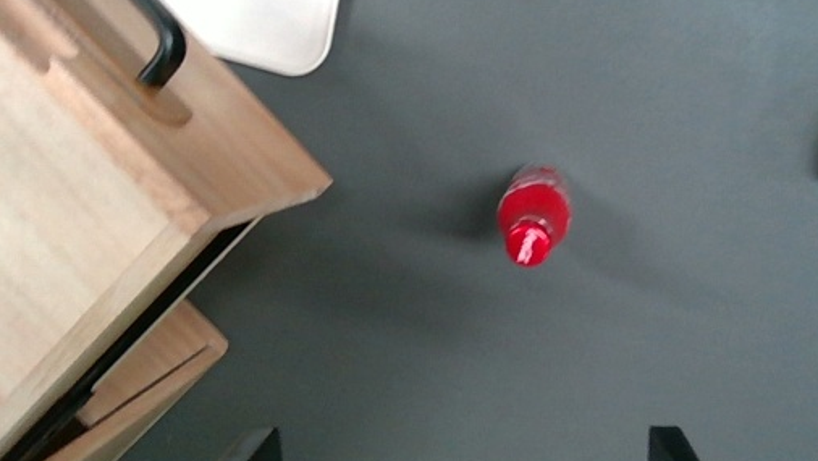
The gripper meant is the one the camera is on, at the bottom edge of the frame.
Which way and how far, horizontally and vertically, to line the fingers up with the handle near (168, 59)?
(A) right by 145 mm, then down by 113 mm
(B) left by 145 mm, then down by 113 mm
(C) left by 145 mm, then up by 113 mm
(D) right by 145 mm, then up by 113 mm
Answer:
C
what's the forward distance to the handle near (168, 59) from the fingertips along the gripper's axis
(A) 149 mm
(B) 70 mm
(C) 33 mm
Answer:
A
